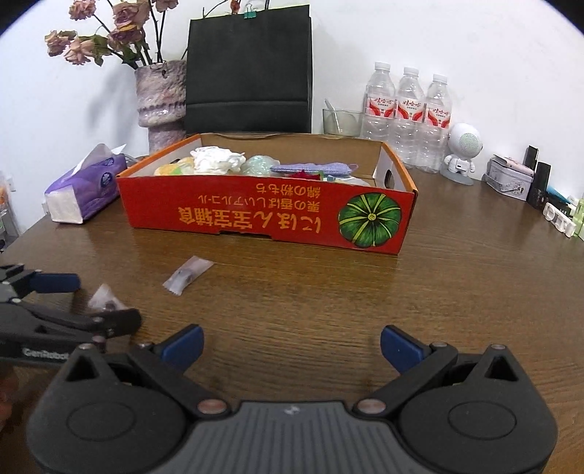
From where the picture was taken, the black paper bag at pixel (248,77) is about 42.6 cm away.
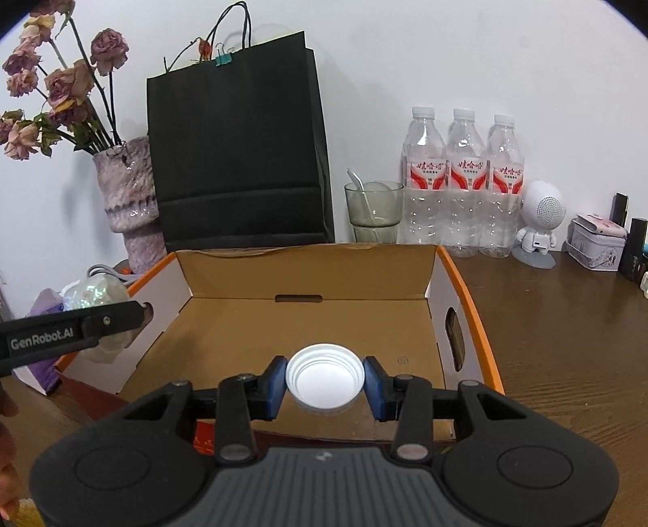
From where the picture was taken, the open orange-rimmed cardboard box at pixel (308,320) is about 33.4 cm away.
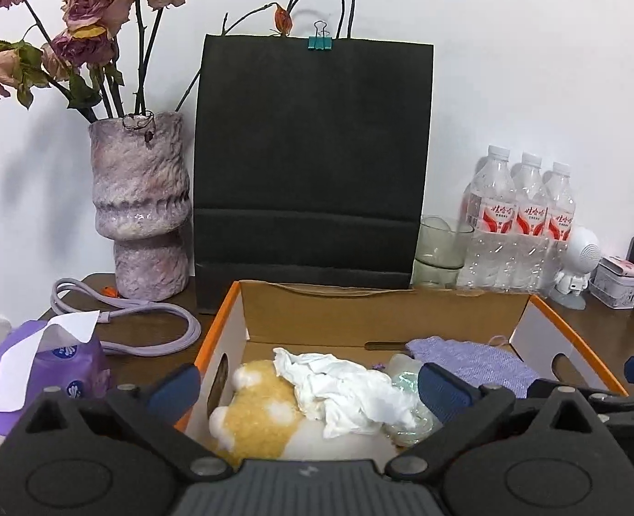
From where the picture was taken, the point at (174,449) is about 6.0 cm away.
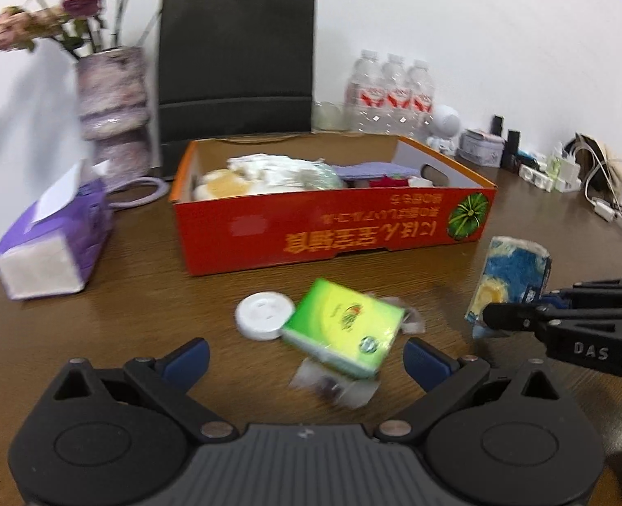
From where the picture was taken, the purple tissue pack at pixel (51,252) is about 19.4 cm away.
